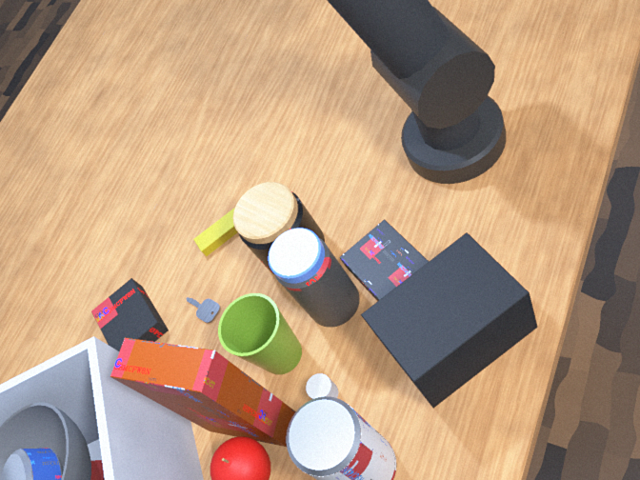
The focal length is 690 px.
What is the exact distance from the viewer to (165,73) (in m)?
1.08

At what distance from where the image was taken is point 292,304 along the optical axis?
2.576 feet

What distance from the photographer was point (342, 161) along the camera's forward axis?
86.3 cm

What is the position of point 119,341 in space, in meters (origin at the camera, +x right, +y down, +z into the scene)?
(-0.240, 0.121, 0.812)

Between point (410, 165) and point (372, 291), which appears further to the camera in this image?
point (410, 165)

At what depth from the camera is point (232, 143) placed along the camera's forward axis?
37.31 inches

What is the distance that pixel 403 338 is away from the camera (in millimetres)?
628

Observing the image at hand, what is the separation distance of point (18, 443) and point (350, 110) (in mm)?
553

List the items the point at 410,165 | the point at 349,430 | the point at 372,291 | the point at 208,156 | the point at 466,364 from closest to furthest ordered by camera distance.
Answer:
the point at 349,430 → the point at 466,364 → the point at 372,291 → the point at 410,165 → the point at 208,156

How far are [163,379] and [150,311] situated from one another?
0.846 ft

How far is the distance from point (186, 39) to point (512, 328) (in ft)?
2.39

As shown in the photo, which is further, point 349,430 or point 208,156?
point 208,156

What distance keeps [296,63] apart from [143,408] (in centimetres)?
54.2

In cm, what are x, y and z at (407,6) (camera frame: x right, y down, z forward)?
(7.5, -20.3, 59.7)

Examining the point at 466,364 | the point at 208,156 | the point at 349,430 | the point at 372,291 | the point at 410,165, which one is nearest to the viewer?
the point at 349,430

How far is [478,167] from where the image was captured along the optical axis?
2.510 ft

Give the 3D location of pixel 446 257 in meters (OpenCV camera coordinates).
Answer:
(0.119, 0.017, 0.654)

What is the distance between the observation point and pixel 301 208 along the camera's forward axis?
74.9 centimetres

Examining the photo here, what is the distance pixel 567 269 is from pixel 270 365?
1.033 feet

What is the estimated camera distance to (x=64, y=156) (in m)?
1.07

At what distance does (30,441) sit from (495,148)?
0.58 m

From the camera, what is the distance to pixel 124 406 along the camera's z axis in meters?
0.63

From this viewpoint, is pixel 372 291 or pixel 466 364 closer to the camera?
pixel 466 364
